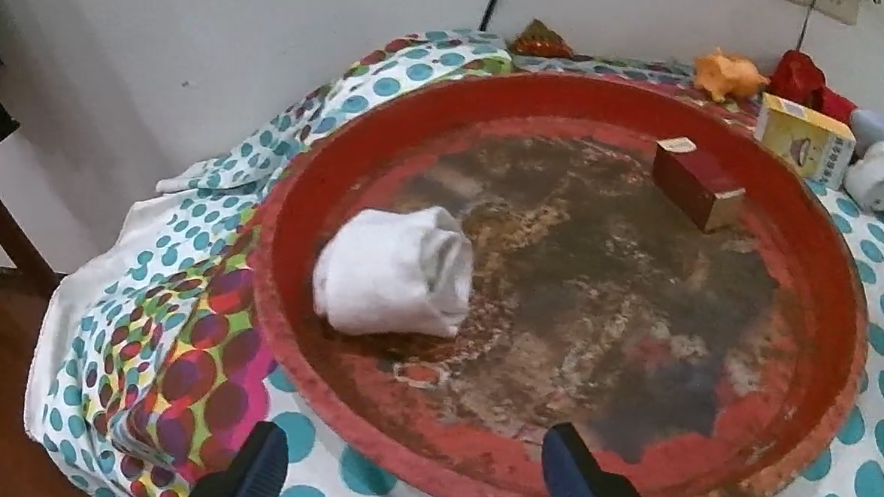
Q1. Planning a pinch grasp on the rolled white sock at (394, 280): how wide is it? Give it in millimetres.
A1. 52mm

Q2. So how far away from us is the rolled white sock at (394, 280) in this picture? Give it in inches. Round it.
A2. 7in

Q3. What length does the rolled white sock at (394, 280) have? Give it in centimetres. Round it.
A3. 8cm

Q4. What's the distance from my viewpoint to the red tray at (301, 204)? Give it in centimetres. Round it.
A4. 26cm

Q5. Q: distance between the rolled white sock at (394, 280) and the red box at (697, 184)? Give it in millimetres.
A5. 194mm

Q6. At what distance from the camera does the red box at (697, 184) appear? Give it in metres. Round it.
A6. 0.23m

